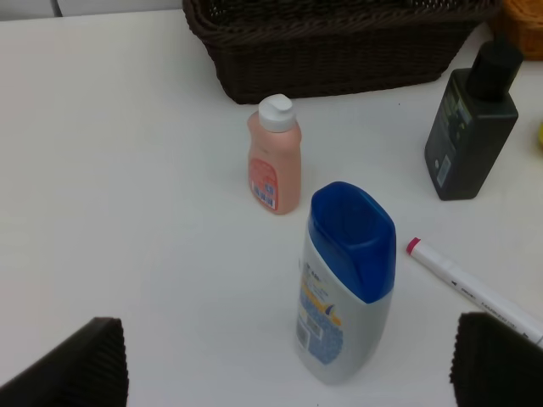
The gripper's remaining advance to be level with the tall spray bottle is 12.4 cm.
To be in line with the tall spray bottle, the fingertips should slide 3.2 cm right.
